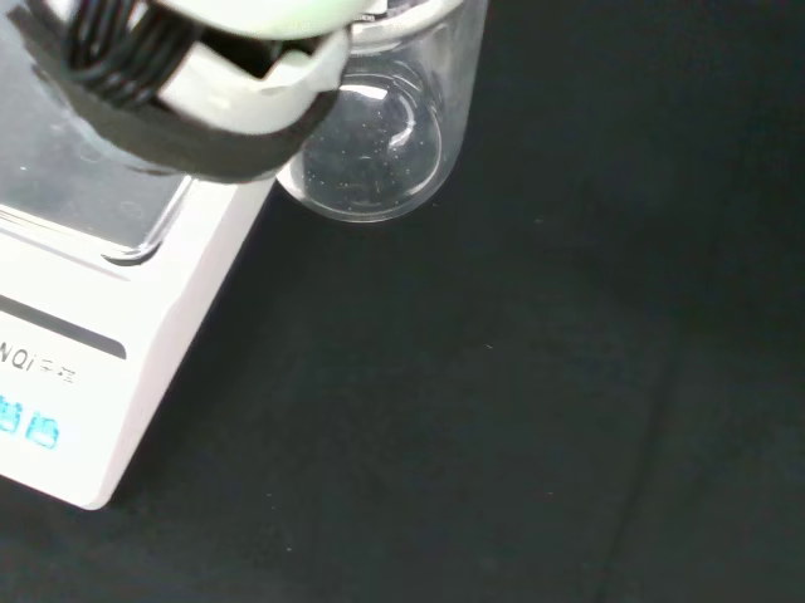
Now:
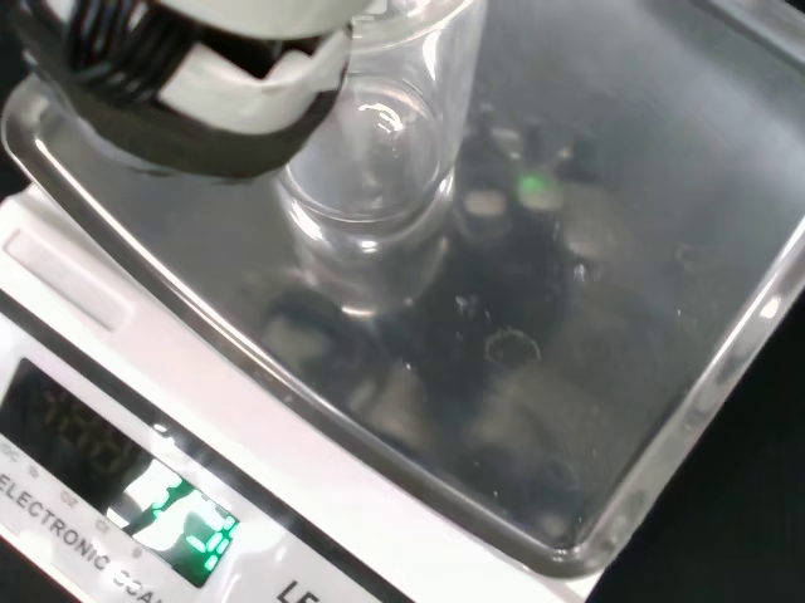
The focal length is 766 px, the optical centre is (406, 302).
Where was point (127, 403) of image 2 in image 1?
out of view
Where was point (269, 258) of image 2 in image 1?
out of view
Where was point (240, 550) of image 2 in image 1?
out of view
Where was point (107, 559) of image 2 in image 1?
out of view
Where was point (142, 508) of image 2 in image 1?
out of view
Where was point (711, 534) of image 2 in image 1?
[300, 288]
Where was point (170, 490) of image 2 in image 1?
out of view
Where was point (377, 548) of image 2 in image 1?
[28, 289]
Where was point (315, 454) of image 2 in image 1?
out of view
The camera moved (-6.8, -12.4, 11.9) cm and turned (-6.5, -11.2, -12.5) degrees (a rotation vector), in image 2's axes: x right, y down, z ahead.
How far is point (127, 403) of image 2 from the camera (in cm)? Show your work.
In image 1: out of view, so can't triangulate
Estimated depth ≈ 20.3 cm
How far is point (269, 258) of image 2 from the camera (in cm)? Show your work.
In image 1: out of view, so can't triangulate
Estimated depth ≈ 19.4 cm
